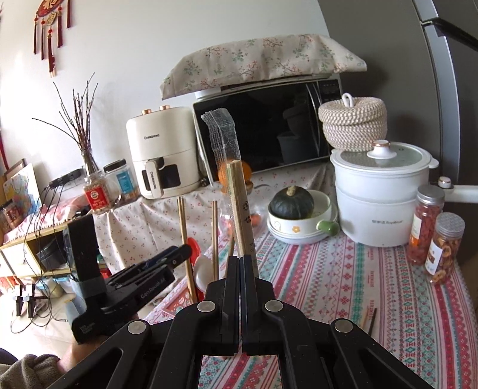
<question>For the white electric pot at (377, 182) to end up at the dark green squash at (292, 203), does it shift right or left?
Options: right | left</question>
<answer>left</answer>
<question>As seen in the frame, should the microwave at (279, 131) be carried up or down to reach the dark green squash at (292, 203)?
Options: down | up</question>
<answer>down</answer>
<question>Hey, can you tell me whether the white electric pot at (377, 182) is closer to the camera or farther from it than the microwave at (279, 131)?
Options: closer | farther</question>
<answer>closer</answer>
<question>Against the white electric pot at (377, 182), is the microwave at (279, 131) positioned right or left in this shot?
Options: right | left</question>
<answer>left</answer>
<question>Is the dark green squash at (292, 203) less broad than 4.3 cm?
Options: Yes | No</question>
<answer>No</answer>
